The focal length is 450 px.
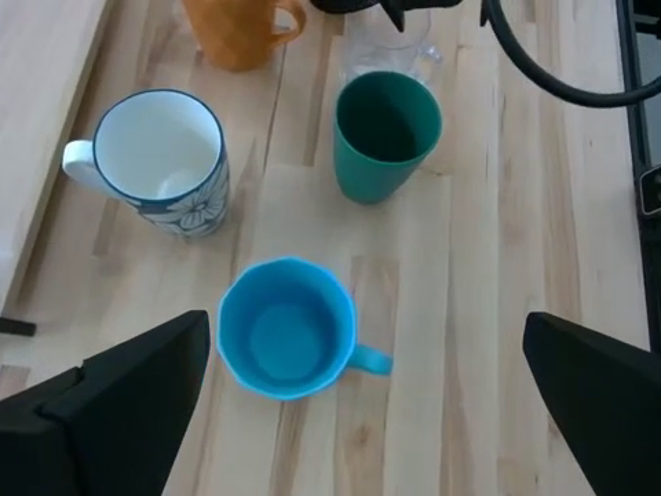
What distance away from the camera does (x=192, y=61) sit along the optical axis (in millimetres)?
436

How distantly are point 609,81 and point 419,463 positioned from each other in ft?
1.430

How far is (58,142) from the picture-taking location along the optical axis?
35.3cm

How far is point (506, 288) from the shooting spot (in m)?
0.398

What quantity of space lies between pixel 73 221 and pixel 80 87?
113 millimetres

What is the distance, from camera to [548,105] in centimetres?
46.1

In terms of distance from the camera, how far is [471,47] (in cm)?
47.3

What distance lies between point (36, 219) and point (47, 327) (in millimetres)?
86

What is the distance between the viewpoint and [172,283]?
1.222ft

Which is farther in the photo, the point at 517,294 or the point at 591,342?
the point at 517,294

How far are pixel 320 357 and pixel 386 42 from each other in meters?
0.327

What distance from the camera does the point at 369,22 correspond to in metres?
0.470

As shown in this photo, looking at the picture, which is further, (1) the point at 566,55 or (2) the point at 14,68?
(1) the point at 566,55

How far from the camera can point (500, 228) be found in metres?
0.415

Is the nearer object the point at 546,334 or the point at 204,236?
the point at 546,334

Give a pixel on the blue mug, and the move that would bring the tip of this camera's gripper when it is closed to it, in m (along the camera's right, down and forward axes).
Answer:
[287, 331], offset (-0.045, 0.048, 0.255)

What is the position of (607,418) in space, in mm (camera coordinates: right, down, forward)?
(50, 31, 80)

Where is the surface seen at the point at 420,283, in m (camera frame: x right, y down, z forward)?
(0.079, 0.031, 0.393)
